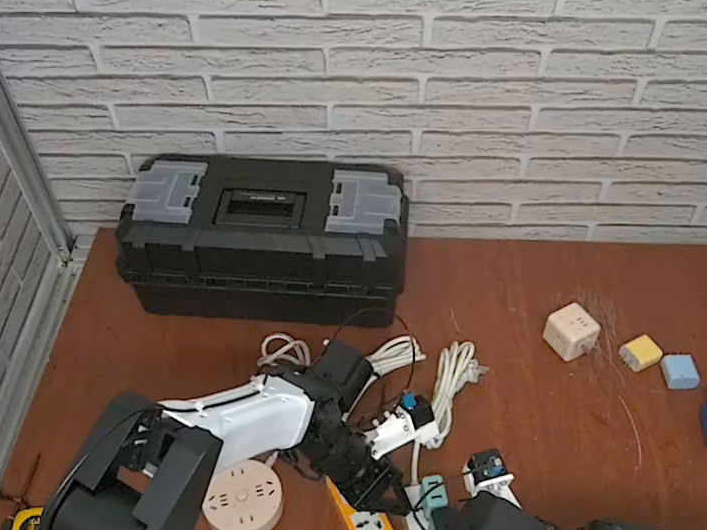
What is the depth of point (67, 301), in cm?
116.7
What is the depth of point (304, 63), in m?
1.02
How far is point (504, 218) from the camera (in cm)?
124.0
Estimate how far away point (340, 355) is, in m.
0.82
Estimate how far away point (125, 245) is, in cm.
101.7
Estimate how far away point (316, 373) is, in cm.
80.7
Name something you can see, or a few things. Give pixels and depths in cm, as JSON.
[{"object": "yellow charger plug", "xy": [639, 354], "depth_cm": 107.3}, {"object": "black plastic toolbox", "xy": [254, 241], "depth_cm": 99.8}]
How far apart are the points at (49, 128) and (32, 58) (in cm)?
11.7
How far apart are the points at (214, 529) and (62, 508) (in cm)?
39.3
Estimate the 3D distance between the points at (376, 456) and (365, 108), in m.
0.53
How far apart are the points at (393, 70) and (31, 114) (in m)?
0.54
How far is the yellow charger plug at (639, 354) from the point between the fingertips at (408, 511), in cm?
43.5
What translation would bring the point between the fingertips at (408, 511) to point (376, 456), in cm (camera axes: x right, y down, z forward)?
-4.0, -7.9, -5.6
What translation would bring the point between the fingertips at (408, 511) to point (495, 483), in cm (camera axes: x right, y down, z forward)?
8.0, -7.2, -16.2
